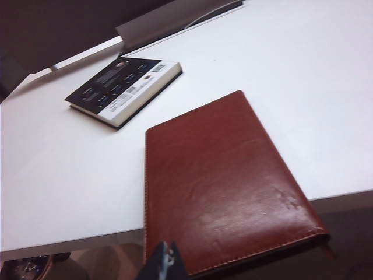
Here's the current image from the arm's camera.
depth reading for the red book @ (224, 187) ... 25.2 centimetres
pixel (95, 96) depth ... 55.4 centimetres
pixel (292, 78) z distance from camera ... 36.3 centimetres
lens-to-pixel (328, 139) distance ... 27.0 centimetres
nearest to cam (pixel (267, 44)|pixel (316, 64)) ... pixel (316, 64)
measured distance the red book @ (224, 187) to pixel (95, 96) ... 40.3 centimetres
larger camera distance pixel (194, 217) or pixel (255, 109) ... pixel (255, 109)
